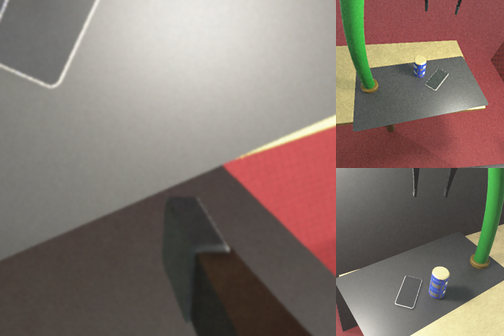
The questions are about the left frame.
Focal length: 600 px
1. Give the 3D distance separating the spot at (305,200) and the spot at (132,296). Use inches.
33.1 in
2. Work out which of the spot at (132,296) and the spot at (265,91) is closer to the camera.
The spot at (265,91)
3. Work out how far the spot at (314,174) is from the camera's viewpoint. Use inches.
63.5 in
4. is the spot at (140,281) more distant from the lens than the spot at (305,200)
No
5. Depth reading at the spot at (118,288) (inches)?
36.2 in
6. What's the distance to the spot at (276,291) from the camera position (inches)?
32.7 in
